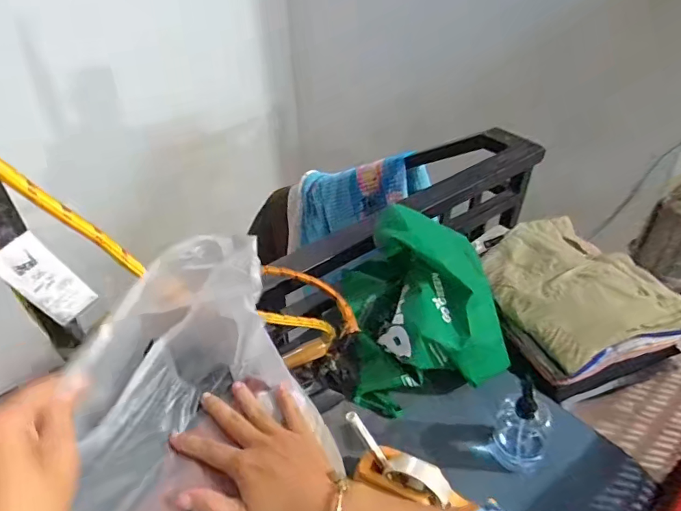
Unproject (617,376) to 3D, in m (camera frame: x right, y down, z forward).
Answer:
(0.487, 0.215, 0.880)

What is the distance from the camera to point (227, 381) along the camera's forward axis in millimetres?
456

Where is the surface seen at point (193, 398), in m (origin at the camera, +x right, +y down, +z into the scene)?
(-0.141, 0.136, 0.435)

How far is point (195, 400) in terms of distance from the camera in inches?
17.17

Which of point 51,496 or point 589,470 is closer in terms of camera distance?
point 51,496

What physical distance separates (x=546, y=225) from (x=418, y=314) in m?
0.473

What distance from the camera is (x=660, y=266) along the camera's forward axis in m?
2.157

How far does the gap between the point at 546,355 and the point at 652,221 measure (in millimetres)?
1508

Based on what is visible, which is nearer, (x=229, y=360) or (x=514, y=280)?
(x=229, y=360)

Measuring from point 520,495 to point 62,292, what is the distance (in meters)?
0.724

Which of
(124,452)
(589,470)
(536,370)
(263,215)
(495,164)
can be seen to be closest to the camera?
(124,452)

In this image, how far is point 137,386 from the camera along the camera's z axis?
1.347 ft

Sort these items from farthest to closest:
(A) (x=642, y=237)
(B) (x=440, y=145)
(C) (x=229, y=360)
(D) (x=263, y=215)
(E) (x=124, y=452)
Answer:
(D) (x=263, y=215)
(A) (x=642, y=237)
(B) (x=440, y=145)
(C) (x=229, y=360)
(E) (x=124, y=452)

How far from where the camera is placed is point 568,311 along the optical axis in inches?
33.38

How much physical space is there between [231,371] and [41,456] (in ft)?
0.699

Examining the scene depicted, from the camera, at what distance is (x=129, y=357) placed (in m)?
0.435

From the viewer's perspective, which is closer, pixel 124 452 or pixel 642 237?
pixel 124 452

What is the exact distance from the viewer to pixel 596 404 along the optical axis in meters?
0.872

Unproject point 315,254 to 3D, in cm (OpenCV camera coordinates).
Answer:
(-5.7, -0.2, 103.2)

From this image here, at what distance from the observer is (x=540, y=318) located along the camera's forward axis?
0.846 meters

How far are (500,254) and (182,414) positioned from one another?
784mm

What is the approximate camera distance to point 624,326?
830 millimetres

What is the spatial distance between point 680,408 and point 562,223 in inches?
15.99
